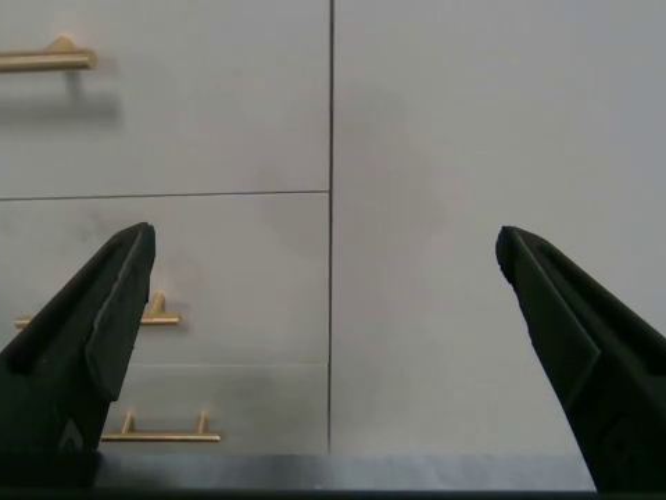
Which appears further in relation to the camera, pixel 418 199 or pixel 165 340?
pixel 165 340

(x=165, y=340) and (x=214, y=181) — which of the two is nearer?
(x=214, y=181)

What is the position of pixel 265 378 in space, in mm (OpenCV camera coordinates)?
(-86, 161, 566)

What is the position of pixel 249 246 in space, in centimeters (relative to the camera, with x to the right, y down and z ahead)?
(-7.5, -0.4, 39.8)

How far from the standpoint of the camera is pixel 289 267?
1.392 feet

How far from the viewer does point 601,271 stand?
1.536 feet

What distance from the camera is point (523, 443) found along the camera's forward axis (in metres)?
0.778

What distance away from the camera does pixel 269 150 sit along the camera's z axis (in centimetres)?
33.0

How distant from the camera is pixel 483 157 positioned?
0.354 metres

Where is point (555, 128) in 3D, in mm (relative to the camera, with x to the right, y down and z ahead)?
(160, -88, 340)

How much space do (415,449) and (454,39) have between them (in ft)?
2.111

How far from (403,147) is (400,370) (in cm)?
33.5

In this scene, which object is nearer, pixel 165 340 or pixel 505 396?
pixel 165 340

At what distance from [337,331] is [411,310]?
8.4 centimetres

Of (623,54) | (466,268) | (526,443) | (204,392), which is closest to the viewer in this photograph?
(623,54)

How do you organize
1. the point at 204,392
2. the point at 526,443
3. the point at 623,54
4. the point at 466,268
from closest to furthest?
the point at 623,54
the point at 466,268
the point at 204,392
the point at 526,443

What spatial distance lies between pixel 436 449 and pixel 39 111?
0.718 m

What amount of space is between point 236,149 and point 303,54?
3.31 inches

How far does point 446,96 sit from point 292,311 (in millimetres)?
263

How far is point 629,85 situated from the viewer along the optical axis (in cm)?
32.0

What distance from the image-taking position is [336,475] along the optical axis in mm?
698

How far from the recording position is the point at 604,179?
0.382 metres

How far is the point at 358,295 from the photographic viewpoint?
0.466m
